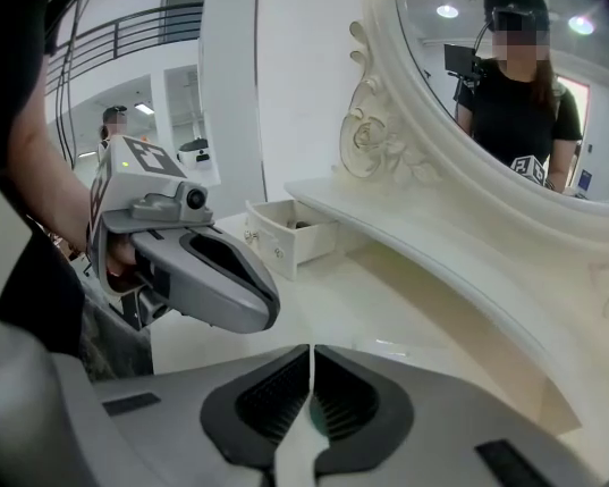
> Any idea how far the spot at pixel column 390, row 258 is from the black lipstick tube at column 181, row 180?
I can't see the black lipstick tube here.
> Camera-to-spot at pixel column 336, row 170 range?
The range from the camera to the spot at pixel column 336, row 170 is 0.382 metres.
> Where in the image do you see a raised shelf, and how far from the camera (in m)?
column 463, row 268, 0.124 metres
